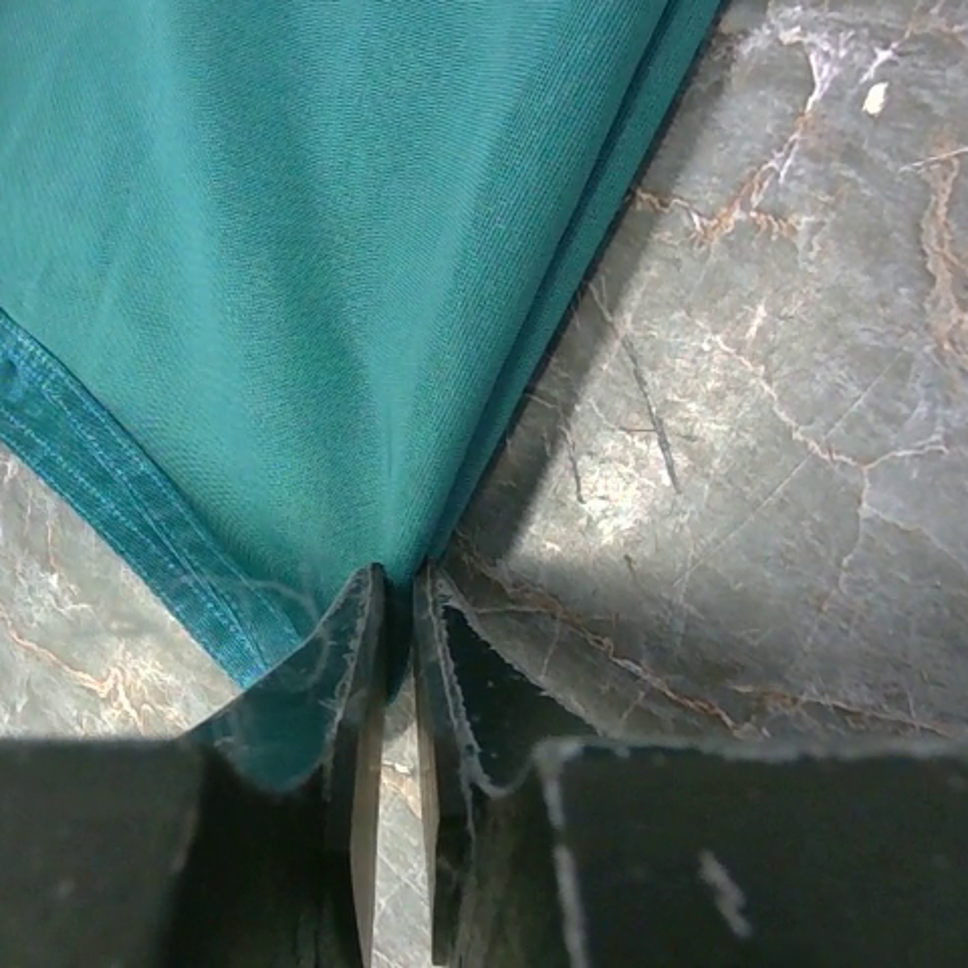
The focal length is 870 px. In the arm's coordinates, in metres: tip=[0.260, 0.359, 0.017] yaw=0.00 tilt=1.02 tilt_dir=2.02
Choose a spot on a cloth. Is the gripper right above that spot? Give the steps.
Cloth: at (238, 220)
Spot straight below the gripper: (430, 579)
Gap right in the image ≈ -0.041 m
Gap up in the image ≈ 0.070 m
Image right, in the arm's axes = (cos(yaw), sin(yaw)) = (cos(0.00), sin(0.00)) = (1.000, 0.000)
Image up, in the arm's axes = (-sin(yaw), cos(yaw)) = (0.000, 1.000)
Move = gap right · image right + gap up · image up = -0.041 · (1.000, 0.000) + 0.070 · (0.000, 1.000) = (-0.041, 0.070) m
New position = tip + move = (0.260, 0.359) + (-0.041, 0.070) = (0.219, 0.429) m
Distance to move = √((-0.041)² + 0.070²) = 0.081 m
Lined up (within 0.02 m)? 0.081 ≥ 0.02, so no
